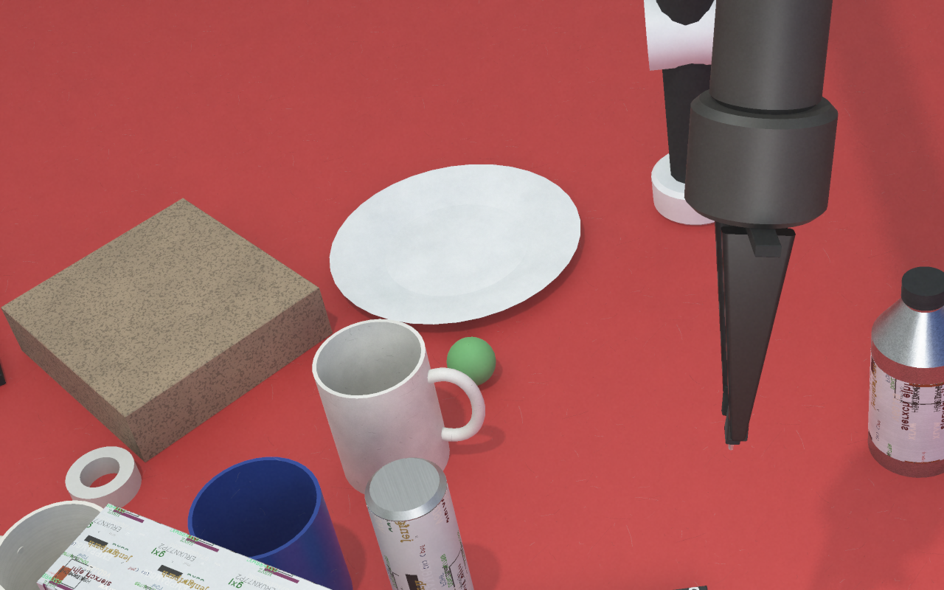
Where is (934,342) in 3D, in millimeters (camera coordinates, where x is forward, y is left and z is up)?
(932, -305, -31)

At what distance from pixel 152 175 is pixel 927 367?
0.840 m

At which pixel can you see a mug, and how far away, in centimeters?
(391, 411), 101.1 centimeters

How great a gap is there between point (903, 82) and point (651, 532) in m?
0.605

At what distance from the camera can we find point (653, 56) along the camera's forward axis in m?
1.157

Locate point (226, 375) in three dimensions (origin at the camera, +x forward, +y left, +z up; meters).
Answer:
(1.159, 0.202, -0.066)

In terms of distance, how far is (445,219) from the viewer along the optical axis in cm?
131.8

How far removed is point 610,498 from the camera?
103.3 centimetres

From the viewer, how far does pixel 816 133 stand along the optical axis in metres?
0.647

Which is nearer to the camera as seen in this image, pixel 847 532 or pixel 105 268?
pixel 847 532

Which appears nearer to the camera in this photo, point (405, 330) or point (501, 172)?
point (405, 330)

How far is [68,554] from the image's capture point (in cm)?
76.3

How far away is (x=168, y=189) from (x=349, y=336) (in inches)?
17.81

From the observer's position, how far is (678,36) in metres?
1.145

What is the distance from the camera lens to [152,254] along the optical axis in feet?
4.144

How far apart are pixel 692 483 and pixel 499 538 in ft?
0.480

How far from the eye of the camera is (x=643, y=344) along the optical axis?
1153 mm

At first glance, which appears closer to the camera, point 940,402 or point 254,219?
point 940,402
